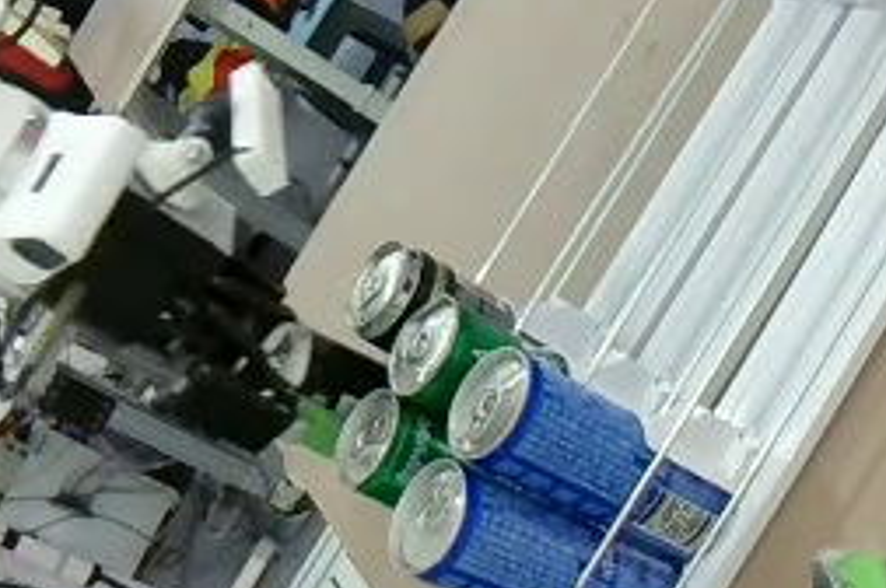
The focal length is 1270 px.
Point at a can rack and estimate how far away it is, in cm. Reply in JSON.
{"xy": [765, 222], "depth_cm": 67.0}
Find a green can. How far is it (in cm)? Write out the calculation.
Position in the image: (390, 442)
Opposite edges: (349, 482), (416, 415)
Apparent size = sqrt((416 - 349)^2 + (482 - 415)^2) = 95 px
Real size: about 4.6 cm
Distance from the camera = focal length * real size / apparent size = 1270 * 4.6 / 95 = 61.5 cm
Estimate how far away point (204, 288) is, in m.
0.603
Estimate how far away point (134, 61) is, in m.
2.593
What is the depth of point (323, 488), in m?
0.922
